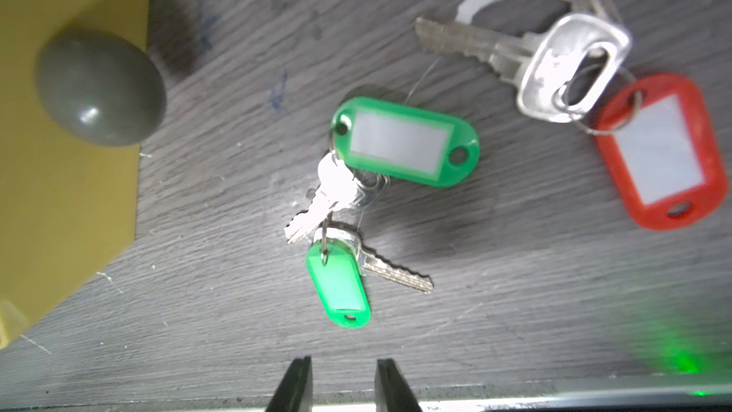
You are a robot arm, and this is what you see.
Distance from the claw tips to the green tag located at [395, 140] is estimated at three inches.
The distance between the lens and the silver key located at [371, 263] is five inches.
